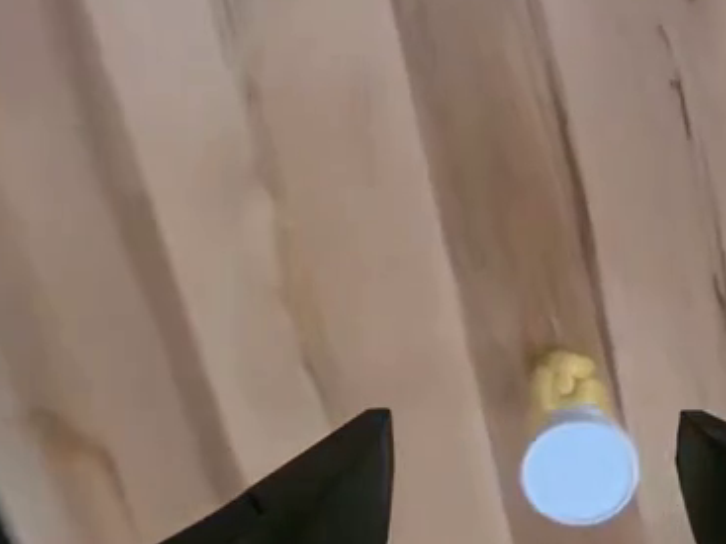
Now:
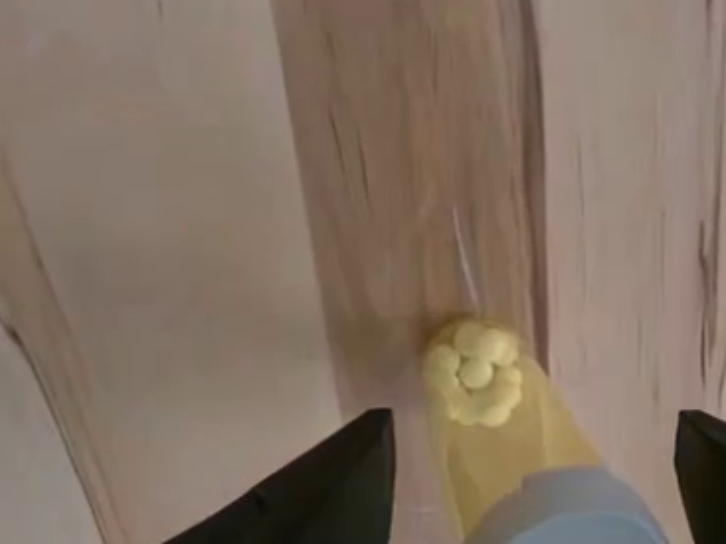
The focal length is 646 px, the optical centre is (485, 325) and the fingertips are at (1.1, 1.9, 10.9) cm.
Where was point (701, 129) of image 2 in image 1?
[701, 215]
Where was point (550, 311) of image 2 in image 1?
[613, 341]
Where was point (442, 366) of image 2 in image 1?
[542, 381]
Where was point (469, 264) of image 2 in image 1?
[554, 312]
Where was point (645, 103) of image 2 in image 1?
[657, 202]
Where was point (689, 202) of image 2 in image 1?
[702, 262]
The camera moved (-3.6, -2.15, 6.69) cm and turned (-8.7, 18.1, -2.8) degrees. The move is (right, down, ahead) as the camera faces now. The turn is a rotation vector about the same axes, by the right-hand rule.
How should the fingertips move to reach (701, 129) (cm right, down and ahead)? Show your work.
Same point in image 1: (701, 215)
Lens distortion: small
Without the rotation = (701, 215) rotated by (8.7, -18.1, 2.8) degrees = (500, 125)
Disparity in x = 500 - 701 = -201 px
Pixels from centre = 500 - 485 = 15 px
Depth = (focal length * move right - pixels from centre * move ahead) / disparity = (646 * (-3.6) - 15 * 6.69) / (-201) = (-2325.6 - 100.35) / (-201) = -2425.95 / (-201) = 12.1 cm
Right of the camera = (x - centre x) * depth / focal length = (701 - 485) * 12.1 / 646 = 4.0 cm
Down from the camera = (y - centre y) * depth / focal length = (129 - 325) * 12.1 / 646 = -3.7 cm
Offset = (right, down, depth) - fingertips = (4.0, -3.7, 12.1) - (1.1, 1.9, 10.9) = (2.9, -5.6, 1.2) cm
Between the fingers? no
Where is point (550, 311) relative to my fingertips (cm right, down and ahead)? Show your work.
Same point in image 1: (613, 341)
Lens distortion: small
Without the rotation = (613, 341) rotated by (8.7, -18.1, 2.8) degrees = (408, 243)
Disparity in x = 408 - 550 = -142 px
Pixels from centre = 408 - 485 = -77 px
Depth = (focal length * move right - pixels from centre * move ahead) / disparity = (646 * (-3.6) - (-77) * 6.69) / (-142) = (-2325.6 - (-515.13)) / (-142) = -1810.47 / (-142) = 12.7 cm
Right of the camera = (x - centre x) * depth / focal length = (550 - 485) * 12.7 / 646 = 1.3 cm
Down from the camera = (y - centre y) * depth / focal length = (311 - 325) * 12.7 / 646 = -0.3 cm
Offset = (right, down, depth) - fingertips = (1.3, -0.3, 12.7) - (1.1, 1.9, 10.9) = (0.2, -2.2, 1.8) cm
Between the fingers? no
